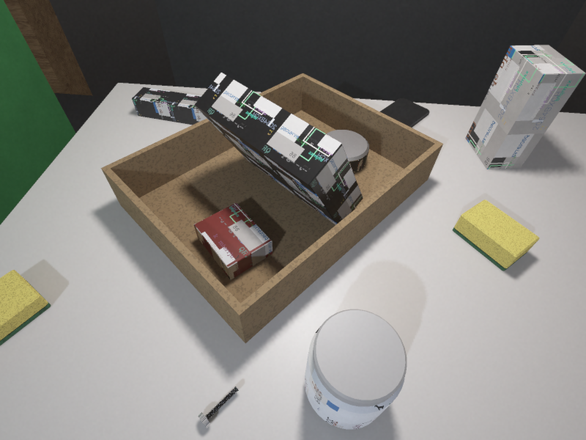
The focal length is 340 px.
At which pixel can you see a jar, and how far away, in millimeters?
(354, 368), 289 millimeters

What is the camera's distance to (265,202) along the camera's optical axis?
53.7 cm

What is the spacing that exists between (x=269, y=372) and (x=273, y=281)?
0.103 meters

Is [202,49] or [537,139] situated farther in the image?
[202,49]

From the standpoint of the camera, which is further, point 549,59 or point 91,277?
point 549,59

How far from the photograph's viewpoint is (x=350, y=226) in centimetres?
43.2

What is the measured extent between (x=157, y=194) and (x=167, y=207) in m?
0.035

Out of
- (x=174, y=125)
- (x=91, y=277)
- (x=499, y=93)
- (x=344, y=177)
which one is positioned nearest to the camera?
(x=344, y=177)

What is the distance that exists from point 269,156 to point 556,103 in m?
0.446

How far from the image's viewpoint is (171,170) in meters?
0.553

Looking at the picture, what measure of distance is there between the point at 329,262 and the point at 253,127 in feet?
0.646

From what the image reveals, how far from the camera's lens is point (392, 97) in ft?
3.554

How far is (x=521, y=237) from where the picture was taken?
461 mm

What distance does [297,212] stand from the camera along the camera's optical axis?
0.526m

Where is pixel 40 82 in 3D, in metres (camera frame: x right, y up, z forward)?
(-0.567, 0.309, 0.774)

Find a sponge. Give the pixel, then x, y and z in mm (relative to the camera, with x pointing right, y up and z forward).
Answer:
[494,234], at (272, -19, 463)

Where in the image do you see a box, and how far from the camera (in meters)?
(234, 240), 0.451 meters

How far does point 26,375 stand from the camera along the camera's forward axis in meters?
0.370

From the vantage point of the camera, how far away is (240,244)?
447 millimetres

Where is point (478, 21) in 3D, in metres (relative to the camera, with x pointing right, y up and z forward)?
(0.487, 0.519, 0.902)
